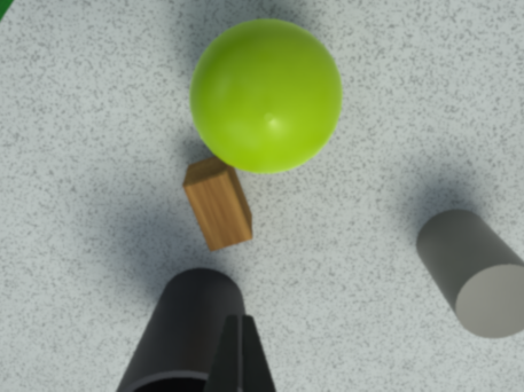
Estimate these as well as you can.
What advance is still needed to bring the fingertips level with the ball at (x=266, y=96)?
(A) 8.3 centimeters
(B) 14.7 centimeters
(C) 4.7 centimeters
A

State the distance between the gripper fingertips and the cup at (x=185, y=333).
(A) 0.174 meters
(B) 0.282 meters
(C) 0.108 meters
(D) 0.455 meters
C

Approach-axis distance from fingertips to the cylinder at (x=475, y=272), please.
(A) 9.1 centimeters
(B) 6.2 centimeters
A

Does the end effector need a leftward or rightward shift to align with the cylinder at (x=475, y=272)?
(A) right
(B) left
A

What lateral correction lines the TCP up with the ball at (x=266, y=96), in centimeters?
1.0 centimeters right

